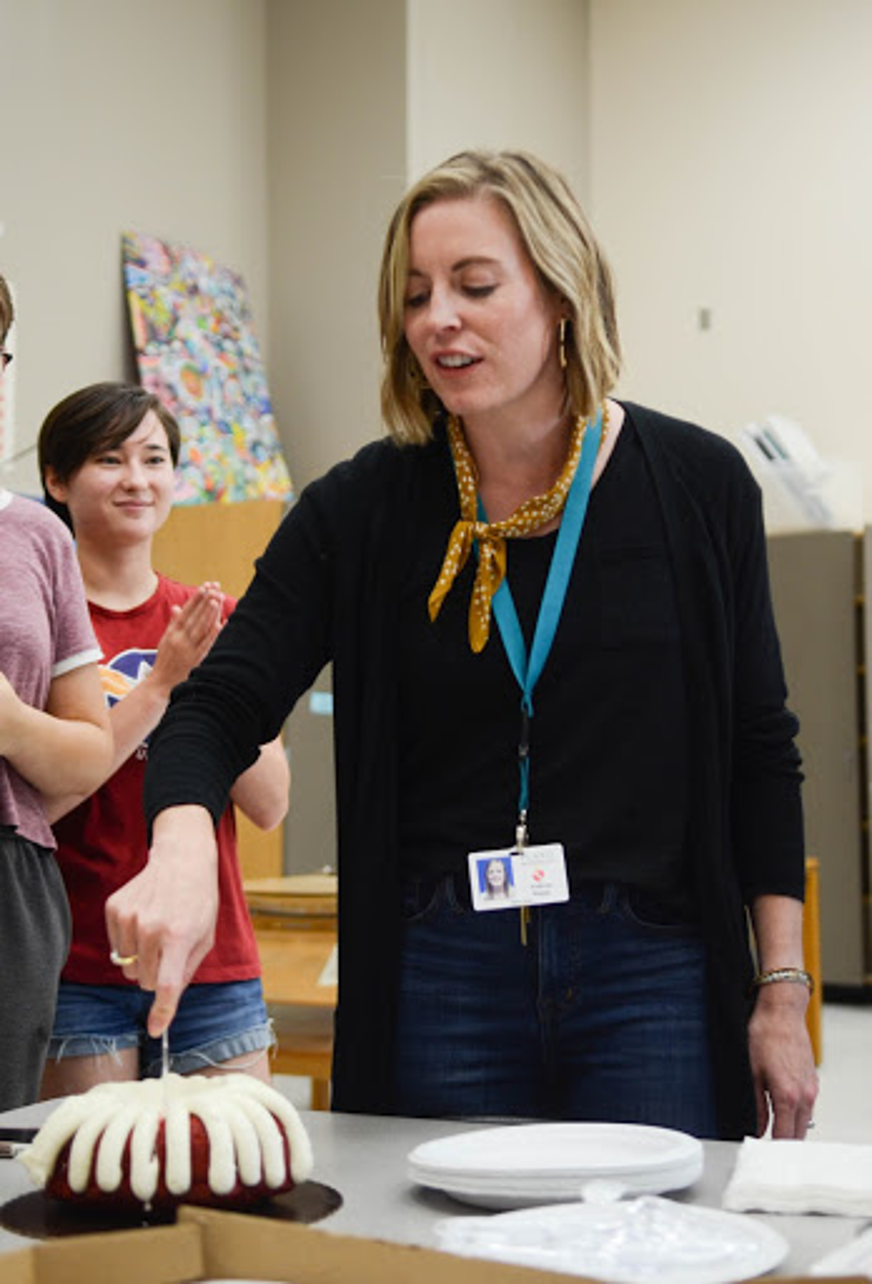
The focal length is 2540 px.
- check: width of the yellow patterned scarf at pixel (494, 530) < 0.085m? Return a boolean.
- True
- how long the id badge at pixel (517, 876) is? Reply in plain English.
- 0.09m, roughly.
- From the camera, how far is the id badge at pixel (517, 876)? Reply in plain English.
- I'd say 2.24m.
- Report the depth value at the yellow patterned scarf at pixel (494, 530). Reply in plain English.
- About 2.39m from the camera.
